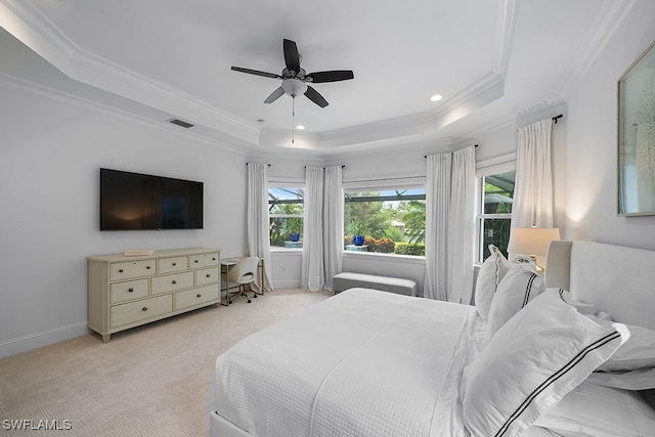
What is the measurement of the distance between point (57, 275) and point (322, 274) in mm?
3603

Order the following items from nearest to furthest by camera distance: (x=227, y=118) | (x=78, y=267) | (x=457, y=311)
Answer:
(x=457, y=311), (x=78, y=267), (x=227, y=118)

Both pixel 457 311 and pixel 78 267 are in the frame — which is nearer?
pixel 457 311

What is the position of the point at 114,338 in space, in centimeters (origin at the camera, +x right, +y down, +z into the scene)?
(-231, 129, 292)

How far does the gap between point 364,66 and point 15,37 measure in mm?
2686

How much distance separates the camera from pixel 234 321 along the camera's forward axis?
3467 millimetres

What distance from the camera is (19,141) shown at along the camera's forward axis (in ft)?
8.46

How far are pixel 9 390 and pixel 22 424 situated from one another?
0.54 m

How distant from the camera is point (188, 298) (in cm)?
358

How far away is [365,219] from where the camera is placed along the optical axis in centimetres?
517

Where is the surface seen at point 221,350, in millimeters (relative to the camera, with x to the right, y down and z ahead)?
(-1056, 1316, 2693)

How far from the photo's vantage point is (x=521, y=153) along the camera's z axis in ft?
9.74

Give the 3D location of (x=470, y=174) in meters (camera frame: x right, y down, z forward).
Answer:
(2.01, -0.62, 3.80)

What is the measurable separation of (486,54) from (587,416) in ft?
8.83

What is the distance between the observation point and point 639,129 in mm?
1340

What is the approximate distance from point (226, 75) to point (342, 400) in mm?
3045

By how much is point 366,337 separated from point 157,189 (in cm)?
338

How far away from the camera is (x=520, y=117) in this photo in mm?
3053

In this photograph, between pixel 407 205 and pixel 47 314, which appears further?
pixel 407 205

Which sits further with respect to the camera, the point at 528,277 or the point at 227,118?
the point at 227,118

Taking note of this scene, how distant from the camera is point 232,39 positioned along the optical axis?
2.28m

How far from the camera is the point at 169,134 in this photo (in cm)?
376

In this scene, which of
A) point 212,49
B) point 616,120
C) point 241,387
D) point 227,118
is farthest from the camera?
point 227,118
